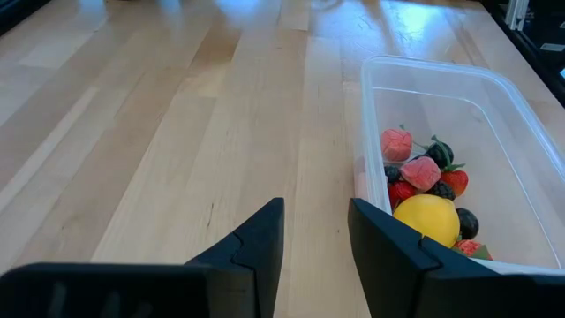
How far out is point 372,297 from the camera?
8.1cm

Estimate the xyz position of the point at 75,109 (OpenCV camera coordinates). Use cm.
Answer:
(-21.9, -5.4, 29.6)

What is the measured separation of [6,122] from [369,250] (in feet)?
1.183

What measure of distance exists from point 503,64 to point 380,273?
492 millimetres

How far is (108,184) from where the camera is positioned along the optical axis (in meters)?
0.245

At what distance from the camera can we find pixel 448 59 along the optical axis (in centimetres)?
41.8

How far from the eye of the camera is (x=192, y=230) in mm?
227

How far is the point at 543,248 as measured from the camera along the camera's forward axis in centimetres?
24.1

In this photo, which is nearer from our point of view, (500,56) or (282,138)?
(282,138)

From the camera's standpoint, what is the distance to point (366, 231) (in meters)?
0.083

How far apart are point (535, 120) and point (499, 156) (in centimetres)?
7.3

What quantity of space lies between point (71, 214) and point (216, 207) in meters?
0.114

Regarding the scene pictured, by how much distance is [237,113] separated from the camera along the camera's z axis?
1.032 feet

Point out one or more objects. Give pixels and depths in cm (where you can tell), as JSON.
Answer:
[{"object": "tub", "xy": [441, 69]}, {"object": "yellow lemon", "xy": [425, 216], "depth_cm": 22.0}]

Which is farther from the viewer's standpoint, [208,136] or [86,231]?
[208,136]

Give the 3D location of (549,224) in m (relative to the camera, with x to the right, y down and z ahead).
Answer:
(0.229, 0.055, 0.244)

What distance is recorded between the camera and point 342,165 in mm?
283

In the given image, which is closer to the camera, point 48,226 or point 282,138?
point 48,226
